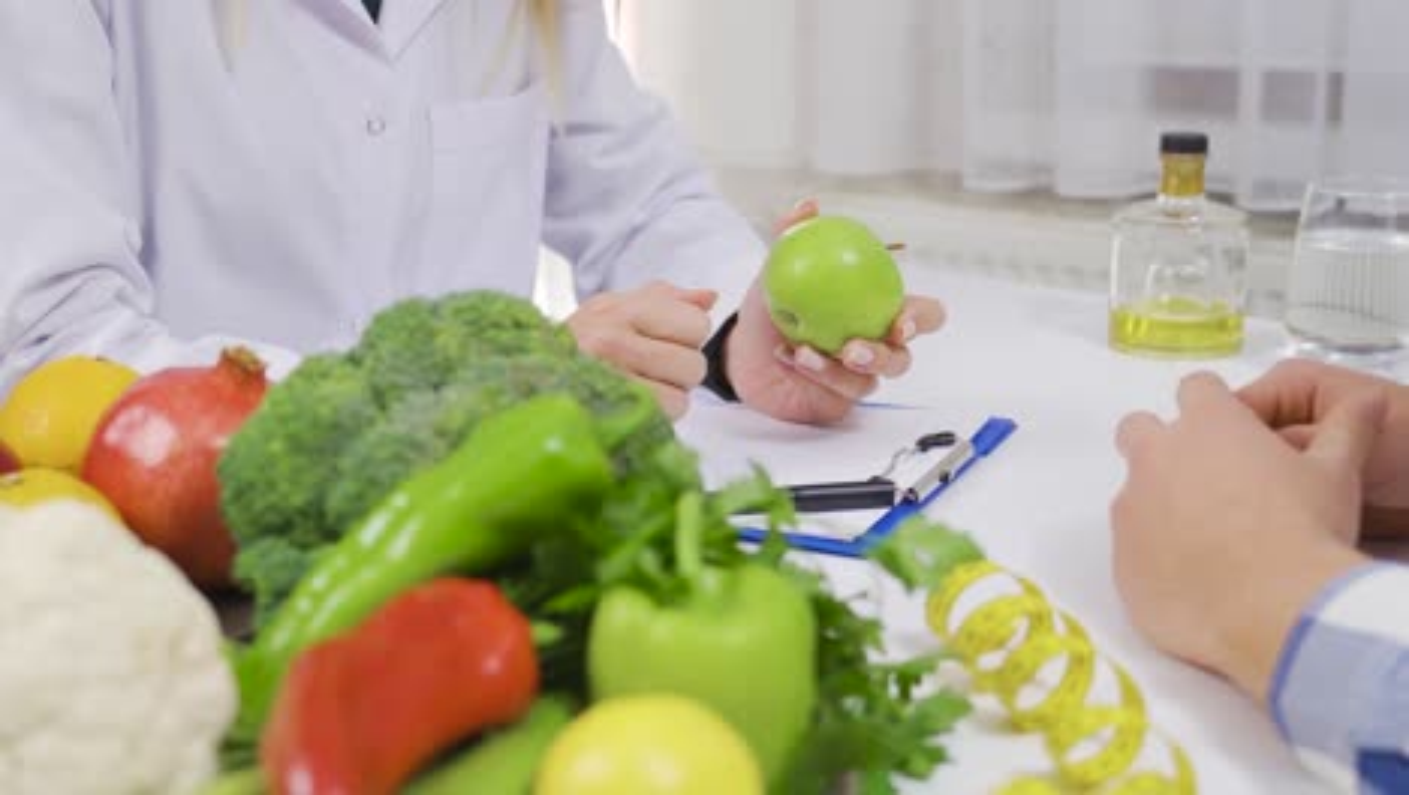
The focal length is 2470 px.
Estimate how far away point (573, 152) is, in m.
1.846
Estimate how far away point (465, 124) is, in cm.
172.7
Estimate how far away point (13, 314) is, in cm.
138.3
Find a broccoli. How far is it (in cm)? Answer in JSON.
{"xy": [404, 423], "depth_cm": 98.6}
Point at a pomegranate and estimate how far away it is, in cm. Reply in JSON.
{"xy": [176, 459], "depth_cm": 108.6}
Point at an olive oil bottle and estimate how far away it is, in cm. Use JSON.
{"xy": [1178, 263], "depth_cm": 176.2}
